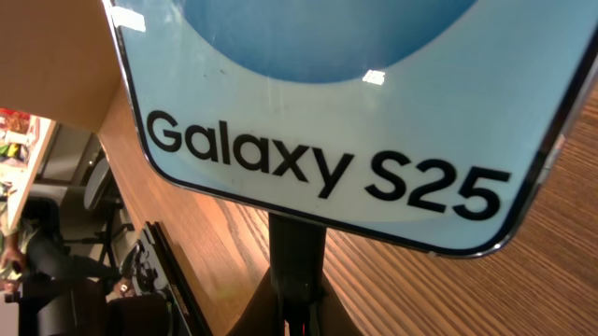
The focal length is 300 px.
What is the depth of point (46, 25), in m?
0.56
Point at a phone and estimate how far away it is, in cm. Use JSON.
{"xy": [366, 117], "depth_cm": 4.3}
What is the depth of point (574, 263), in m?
0.16
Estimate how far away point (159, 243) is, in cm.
42.0
